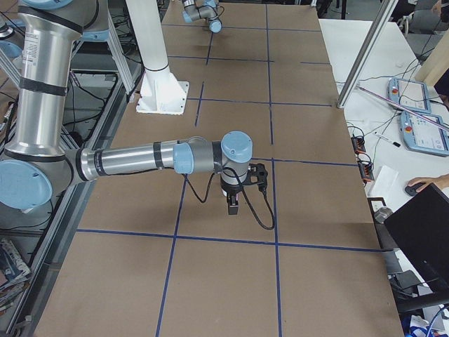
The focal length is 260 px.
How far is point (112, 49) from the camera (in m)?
1.225
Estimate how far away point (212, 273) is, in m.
0.947
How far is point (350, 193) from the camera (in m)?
1.138
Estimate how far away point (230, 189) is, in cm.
74.2
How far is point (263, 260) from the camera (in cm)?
97.5
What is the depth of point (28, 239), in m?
1.759
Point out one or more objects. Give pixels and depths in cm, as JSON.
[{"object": "black laptop", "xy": [419, 229], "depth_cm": 83.9}, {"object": "black computer mouse", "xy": [410, 190], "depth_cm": 124.1}, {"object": "aluminium frame post", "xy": [382, 16], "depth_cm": 102.9}]
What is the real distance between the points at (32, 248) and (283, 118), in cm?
180.3
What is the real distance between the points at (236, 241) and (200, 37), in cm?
150.1
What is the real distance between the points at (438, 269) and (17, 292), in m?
2.070
